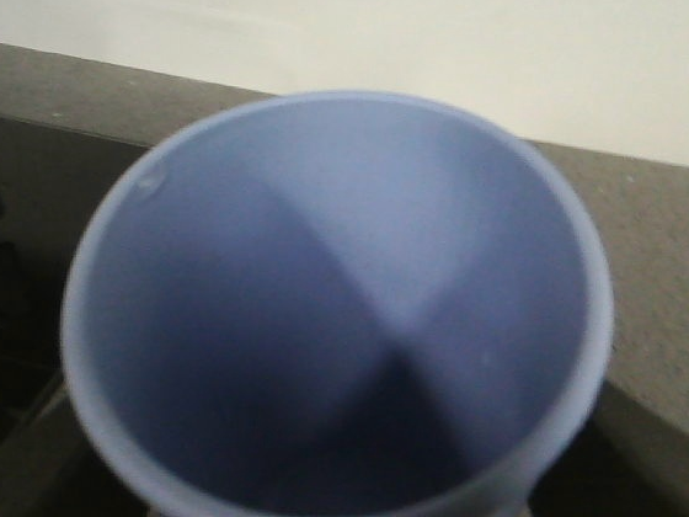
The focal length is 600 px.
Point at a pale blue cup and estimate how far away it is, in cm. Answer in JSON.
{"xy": [338, 307], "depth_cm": 15.5}
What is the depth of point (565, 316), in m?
0.089
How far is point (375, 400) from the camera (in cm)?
15.5
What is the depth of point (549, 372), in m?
0.091
